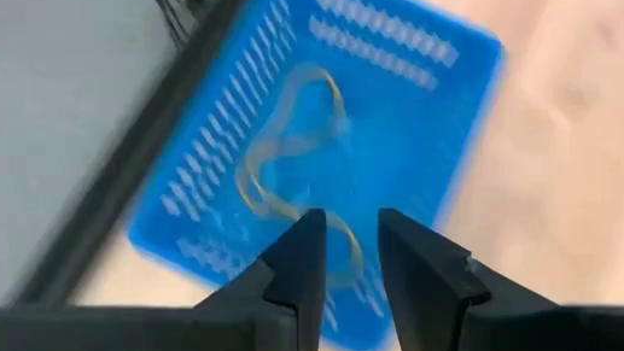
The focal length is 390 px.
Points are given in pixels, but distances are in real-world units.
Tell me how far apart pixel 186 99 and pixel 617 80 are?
10.12 inches

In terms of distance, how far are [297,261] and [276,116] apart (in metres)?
0.153

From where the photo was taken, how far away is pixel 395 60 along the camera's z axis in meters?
0.209

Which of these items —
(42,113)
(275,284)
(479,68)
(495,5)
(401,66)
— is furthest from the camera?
(42,113)

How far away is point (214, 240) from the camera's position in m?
0.202

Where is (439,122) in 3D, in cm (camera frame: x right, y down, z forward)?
(6.8, -2.8, 20.7)

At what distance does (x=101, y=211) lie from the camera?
0.198 meters

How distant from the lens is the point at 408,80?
21.9cm

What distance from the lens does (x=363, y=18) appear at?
0.194 meters

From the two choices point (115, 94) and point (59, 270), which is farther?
point (115, 94)

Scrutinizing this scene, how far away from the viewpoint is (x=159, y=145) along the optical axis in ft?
0.671

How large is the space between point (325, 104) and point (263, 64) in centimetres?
4.2

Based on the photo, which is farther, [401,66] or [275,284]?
[401,66]

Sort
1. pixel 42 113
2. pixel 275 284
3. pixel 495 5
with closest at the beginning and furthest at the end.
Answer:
pixel 275 284 < pixel 495 5 < pixel 42 113

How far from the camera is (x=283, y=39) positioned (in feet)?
0.679

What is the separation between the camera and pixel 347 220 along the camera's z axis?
0.212 meters

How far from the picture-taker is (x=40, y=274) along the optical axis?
0.189 metres

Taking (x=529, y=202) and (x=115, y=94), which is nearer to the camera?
(x=529, y=202)

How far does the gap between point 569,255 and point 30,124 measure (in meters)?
1.055

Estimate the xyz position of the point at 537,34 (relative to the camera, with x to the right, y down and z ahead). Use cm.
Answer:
(14.1, -8.8, 23.7)

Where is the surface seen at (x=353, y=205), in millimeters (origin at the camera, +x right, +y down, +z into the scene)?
(22, 16, 213)

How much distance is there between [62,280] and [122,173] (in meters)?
0.058

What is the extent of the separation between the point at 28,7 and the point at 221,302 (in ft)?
3.896
